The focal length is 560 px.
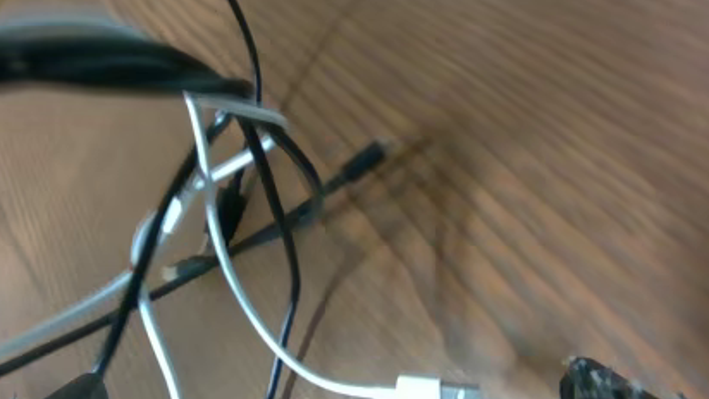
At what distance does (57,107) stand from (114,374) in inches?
10.48

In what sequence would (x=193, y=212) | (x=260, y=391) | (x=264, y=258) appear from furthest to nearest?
(x=193, y=212), (x=264, y=258), (x=260, y=391)

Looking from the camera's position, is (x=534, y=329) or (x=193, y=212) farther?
(x=193, y=212)

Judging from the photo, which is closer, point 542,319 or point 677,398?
point 677,398

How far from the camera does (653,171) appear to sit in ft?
0.69

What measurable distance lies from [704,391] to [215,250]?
233 millimetres

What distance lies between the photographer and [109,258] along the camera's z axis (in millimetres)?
362

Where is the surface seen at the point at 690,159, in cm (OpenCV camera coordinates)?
(11.9, -1.4, 20.5)

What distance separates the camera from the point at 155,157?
37.4 cm

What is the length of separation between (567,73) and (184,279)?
0.22m

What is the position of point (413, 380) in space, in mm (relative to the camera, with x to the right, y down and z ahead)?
(23, 72, 220)

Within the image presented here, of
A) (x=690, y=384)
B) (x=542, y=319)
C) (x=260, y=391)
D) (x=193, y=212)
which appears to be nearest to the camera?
(x=690, y=384)

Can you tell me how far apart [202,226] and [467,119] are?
16.4cm

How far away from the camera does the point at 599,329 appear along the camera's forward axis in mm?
200

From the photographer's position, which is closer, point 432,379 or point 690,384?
point 690,384

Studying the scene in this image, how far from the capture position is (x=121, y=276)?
0.35 meters

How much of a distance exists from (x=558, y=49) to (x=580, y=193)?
2.66 inches

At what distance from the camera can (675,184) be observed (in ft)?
0.67

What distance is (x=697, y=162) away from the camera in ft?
0.67

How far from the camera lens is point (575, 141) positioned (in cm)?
22.8

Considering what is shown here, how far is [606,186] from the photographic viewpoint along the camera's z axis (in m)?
0.22

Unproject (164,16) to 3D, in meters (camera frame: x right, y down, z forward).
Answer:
(-0.148, -0.142, 0.430)

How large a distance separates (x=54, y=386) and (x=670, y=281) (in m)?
0.35
